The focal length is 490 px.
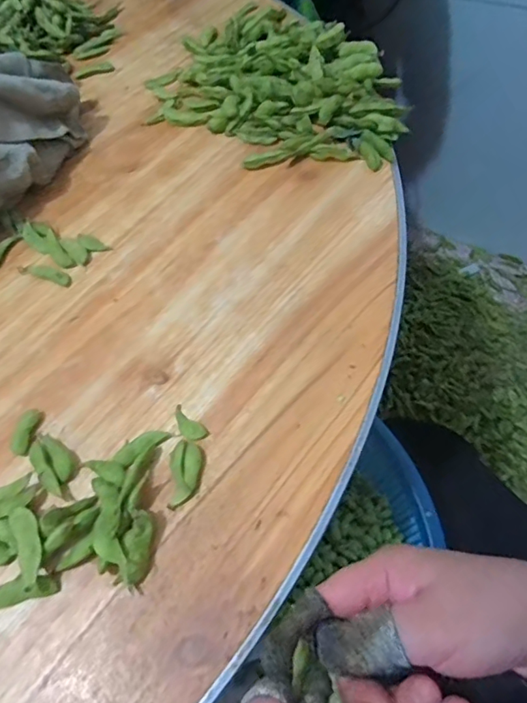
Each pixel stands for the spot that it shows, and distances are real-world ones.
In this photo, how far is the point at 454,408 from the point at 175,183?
0.799 m

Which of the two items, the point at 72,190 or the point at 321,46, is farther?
the point at 321,46

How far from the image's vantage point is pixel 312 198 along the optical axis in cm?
44.1

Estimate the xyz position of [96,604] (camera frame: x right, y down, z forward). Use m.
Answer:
(-0.099, 0.150, 0.294)

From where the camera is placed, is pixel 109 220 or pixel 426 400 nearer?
pixel 109 220

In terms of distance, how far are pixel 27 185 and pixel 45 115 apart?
7.3cm

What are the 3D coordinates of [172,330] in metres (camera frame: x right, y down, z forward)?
(-0.071, -0.016, 0.382)

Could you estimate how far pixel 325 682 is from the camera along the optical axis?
250 mm

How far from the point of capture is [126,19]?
63.1cm

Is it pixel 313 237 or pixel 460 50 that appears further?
pixel 460 50

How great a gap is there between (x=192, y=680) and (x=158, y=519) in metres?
0.089

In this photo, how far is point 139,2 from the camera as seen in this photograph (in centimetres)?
65.2

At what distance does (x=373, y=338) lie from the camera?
365 millimetres

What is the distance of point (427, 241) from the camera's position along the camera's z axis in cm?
142.2

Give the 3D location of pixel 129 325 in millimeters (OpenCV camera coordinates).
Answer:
(-106, -21, 387)

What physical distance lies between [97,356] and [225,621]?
0.676 feet

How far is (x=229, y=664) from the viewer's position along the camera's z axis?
0.886 feet

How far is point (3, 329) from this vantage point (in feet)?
1.299

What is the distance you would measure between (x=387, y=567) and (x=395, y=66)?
1204 mm

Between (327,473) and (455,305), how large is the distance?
3.324ft

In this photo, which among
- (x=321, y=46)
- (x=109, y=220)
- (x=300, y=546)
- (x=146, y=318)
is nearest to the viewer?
(x=300, y=546)

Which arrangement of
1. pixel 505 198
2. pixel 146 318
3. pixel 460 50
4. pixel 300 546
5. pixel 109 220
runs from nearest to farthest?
pixel 300 546 < pixel 146 318 < pixel 109 220 < pixel 460 50 < pixel 505 198

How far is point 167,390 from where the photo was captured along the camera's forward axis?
358mm
